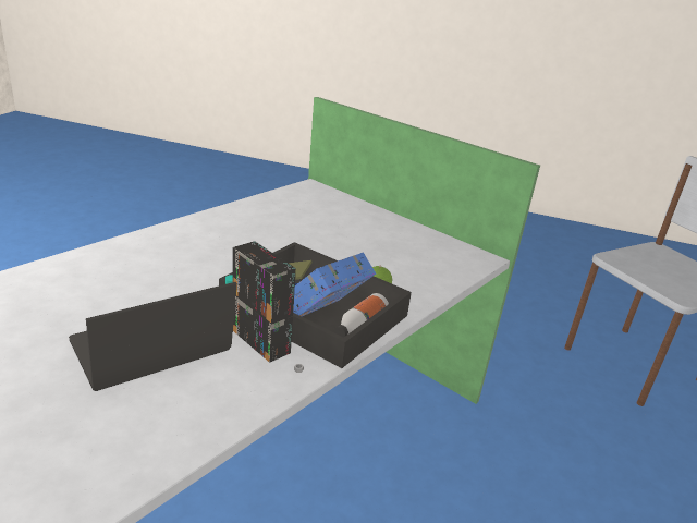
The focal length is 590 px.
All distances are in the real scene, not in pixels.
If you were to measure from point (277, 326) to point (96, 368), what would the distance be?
37.8 centimetres

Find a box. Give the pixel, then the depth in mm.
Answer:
(331, 283), 1368 mm

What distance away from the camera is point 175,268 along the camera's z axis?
168.7 centimetres

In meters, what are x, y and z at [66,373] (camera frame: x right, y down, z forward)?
(-0.601, 0.238, 1.261)

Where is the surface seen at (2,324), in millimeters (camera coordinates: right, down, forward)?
(-812, 147, 1387)

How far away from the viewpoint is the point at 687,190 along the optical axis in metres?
2.41

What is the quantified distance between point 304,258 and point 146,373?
1.962 feet

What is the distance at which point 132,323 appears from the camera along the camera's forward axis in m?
1.17

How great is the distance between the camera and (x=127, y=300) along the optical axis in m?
1.52

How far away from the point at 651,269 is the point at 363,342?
1484 mm

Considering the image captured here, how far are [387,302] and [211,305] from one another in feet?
1.55

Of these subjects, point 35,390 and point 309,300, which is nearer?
point 35,390

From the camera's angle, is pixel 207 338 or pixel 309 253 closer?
pixel 207 338

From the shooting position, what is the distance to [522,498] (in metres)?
1.85

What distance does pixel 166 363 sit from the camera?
1.29 meters

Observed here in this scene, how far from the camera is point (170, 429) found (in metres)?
1.15

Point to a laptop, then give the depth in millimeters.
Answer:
[156, 336], 1226 millimeters

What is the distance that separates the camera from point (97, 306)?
148.6 centimetres

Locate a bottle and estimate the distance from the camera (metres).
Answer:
[361,314], 1.454 metres

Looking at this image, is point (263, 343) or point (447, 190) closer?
point (263, 343)
